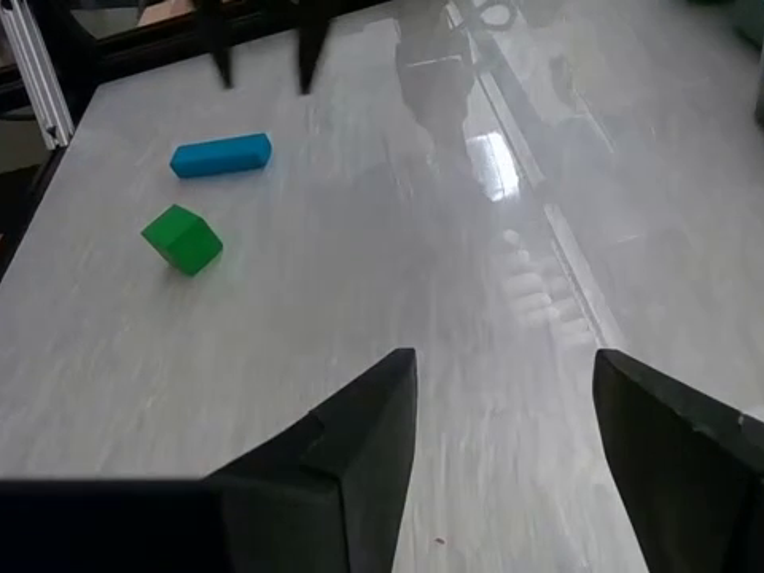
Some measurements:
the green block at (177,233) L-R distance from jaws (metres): left by 0.182
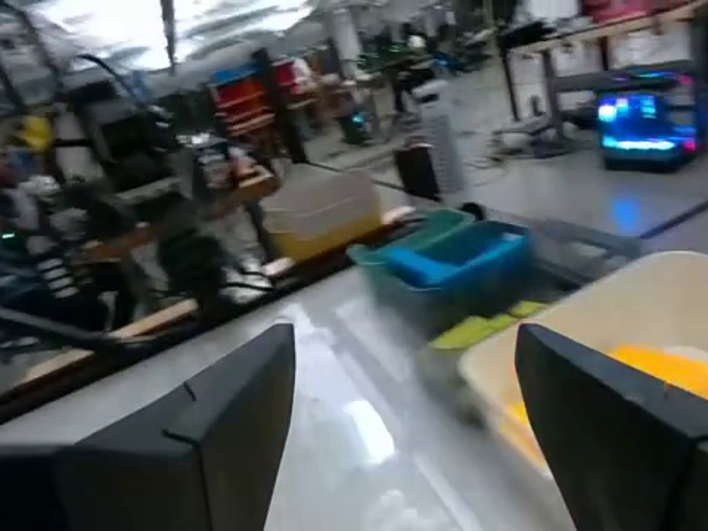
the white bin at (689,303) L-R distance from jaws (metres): right by 0.239
